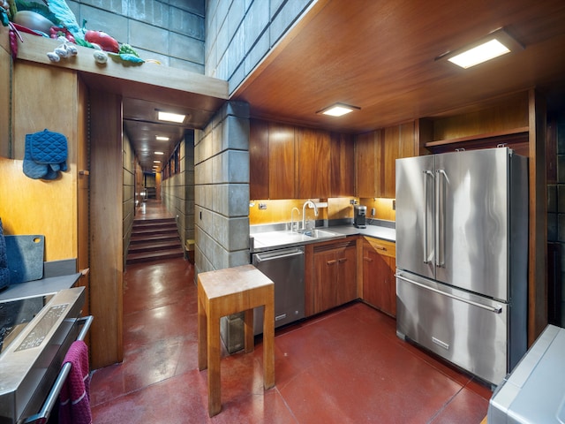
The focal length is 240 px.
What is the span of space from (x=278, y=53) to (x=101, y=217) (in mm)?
1924

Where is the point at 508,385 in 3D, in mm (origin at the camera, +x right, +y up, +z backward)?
(739, -568, -783)

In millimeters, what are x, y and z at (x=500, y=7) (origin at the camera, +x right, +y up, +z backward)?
(997, 937, -1096)

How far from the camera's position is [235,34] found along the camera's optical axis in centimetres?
212

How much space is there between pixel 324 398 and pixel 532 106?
280 cm

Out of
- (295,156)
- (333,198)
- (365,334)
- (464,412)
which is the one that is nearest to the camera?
(464,412)

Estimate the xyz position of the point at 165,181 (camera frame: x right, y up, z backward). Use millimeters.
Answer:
(-5975, 1556, -12211)

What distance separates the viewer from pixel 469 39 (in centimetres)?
132

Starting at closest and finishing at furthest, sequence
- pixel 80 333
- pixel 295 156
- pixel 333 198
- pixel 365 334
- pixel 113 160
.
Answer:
pixel 80 333 → pixel 113 160 → pixel 365 334 → pixel 295 156 → pixel 333 198

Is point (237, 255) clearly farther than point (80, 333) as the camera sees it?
Yes

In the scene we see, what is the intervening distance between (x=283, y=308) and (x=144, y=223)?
5484 millimetres

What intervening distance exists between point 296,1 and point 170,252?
545cm

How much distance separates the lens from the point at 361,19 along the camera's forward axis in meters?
1.15

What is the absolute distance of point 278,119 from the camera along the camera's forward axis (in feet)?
9.16

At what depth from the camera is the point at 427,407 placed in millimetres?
1688

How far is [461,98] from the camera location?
7.12 feet

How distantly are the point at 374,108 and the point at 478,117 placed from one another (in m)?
1.10

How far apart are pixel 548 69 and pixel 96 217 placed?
141 inches

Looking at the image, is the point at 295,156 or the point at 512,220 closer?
the point at 512,220

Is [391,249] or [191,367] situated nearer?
[191,367]

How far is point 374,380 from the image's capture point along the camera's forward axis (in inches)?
76.0

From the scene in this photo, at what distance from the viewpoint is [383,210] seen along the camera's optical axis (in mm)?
3611

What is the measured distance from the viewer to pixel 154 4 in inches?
131
